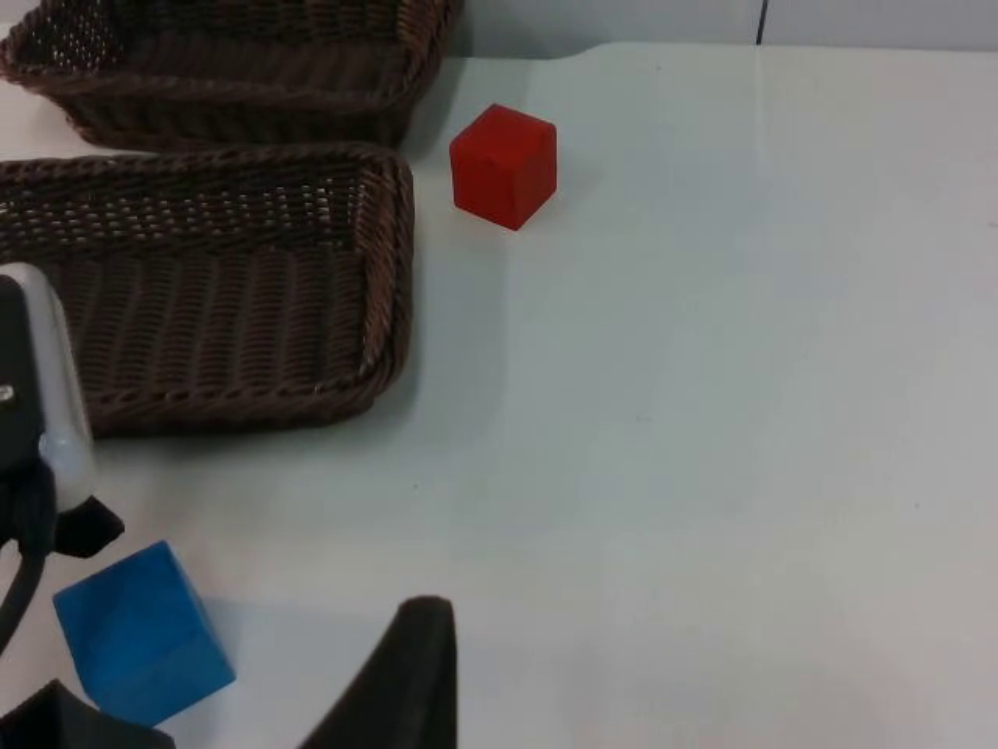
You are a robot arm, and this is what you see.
1. how wide would u say the red cube is
Use a full sentence.
The red cube is roughly 7.4 cm across.
